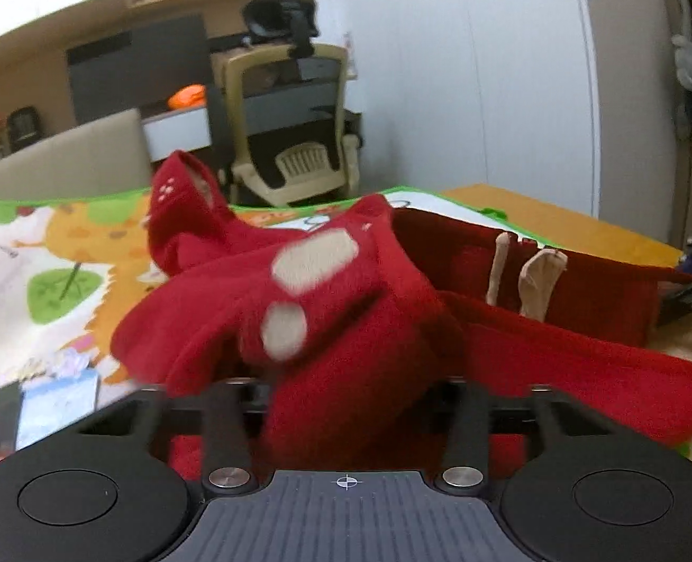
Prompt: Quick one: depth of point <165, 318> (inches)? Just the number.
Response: 10.4

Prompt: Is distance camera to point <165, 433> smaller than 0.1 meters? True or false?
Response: True

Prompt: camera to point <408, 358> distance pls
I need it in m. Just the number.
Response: 0.093

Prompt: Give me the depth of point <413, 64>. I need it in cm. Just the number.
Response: 119.0

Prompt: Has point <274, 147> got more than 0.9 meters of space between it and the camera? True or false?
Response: True

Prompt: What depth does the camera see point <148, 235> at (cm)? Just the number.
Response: 44.6

